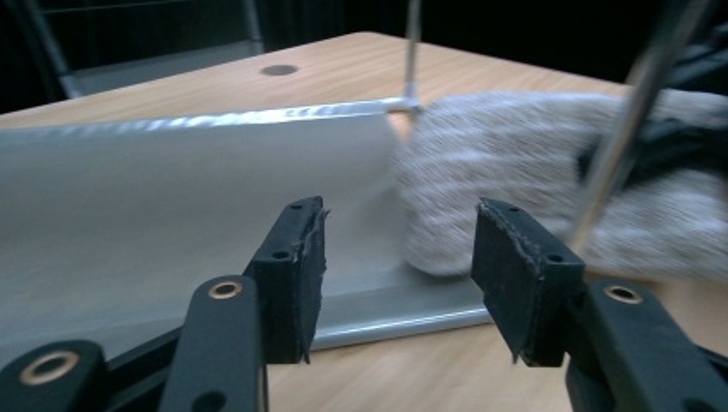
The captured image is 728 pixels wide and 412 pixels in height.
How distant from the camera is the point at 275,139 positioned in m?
0.34

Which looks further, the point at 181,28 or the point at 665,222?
the point at 181,28

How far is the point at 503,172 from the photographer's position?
0.18 m

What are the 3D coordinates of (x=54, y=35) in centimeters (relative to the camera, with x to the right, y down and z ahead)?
(-106.4, -58.8, 126.8)

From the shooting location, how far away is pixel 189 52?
1640 millimetres

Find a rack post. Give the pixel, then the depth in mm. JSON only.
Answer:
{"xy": [636, 103], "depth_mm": 97}

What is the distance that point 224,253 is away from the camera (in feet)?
0.73

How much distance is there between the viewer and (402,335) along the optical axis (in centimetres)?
17.7

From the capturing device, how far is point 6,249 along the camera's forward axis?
226mm

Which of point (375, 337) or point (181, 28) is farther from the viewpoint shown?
point (181, 28)

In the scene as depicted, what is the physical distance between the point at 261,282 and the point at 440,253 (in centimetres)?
12.1

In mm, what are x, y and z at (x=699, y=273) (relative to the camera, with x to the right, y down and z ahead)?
(137, 27, 152)

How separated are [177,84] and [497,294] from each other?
493 mm

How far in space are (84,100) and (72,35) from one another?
1296 millimetres

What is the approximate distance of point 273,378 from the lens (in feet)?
0.53

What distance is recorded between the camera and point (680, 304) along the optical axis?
0.626ft

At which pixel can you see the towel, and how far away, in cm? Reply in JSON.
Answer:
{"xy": [515, 155], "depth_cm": 17.7}

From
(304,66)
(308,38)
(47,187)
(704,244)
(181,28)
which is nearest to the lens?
(704,244)
